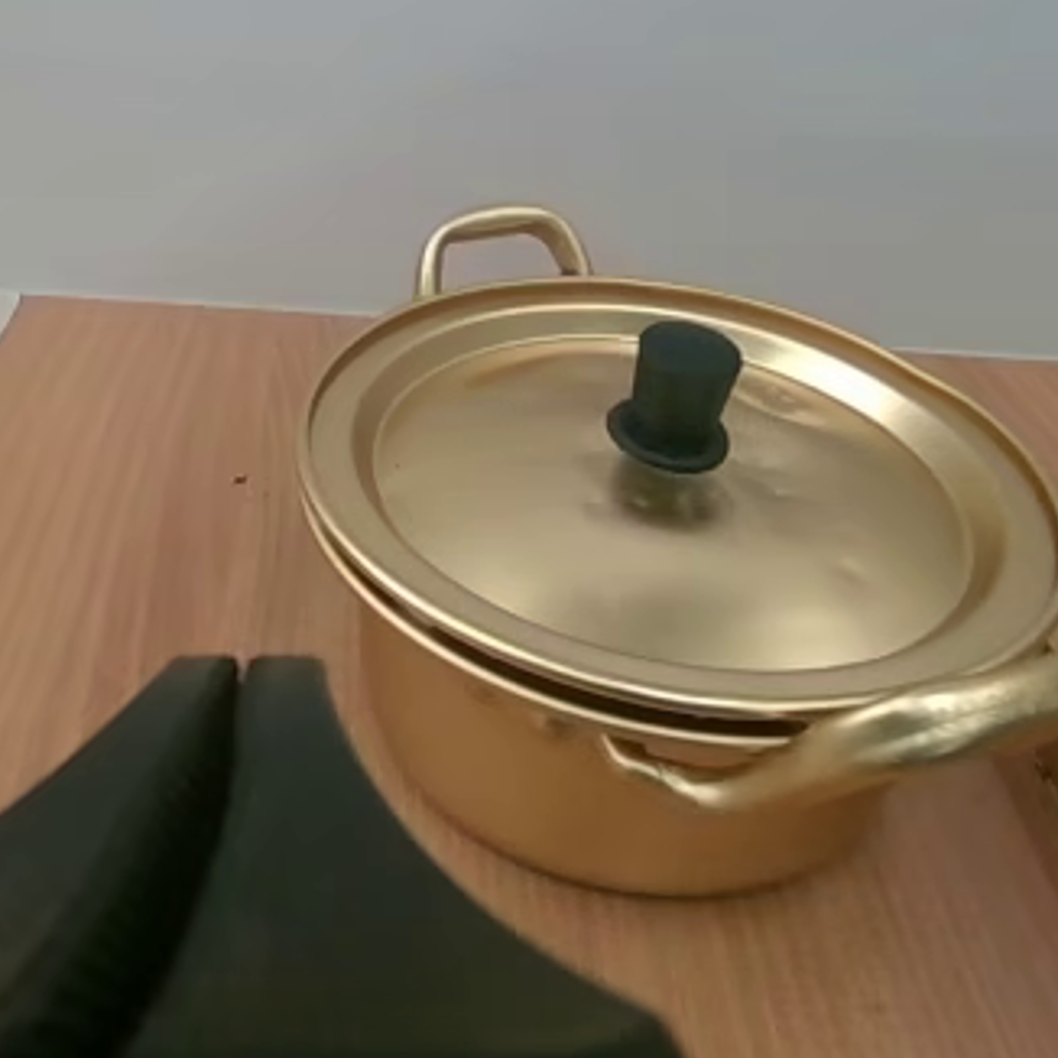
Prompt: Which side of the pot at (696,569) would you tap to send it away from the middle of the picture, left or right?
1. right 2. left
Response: 2

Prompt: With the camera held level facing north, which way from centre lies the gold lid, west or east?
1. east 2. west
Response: 1

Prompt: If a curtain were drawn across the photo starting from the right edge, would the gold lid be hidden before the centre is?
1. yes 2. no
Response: 1

